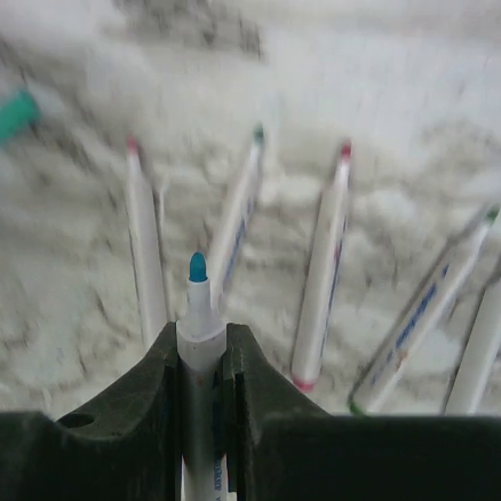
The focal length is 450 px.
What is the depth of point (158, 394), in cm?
8.7
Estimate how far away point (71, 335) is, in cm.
22.5
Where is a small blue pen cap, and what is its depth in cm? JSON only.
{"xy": [197, 271], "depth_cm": 11.1}
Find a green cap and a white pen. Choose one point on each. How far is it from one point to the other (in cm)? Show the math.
Green cap: at (16, 113), depth ≈ 19.7 cm
White pen: at (324, 268), depth ≈ 19.7 cm
Offset in the image plane ≈ 15.1 cm
Depth offset = 19.7 − 19.7 = 0.0 cm
Straight-line distance = √(offset in the image plane² + depth offset²) = √(15.1² + 0.0²) = 15.1 cm
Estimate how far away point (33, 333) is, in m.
0.227
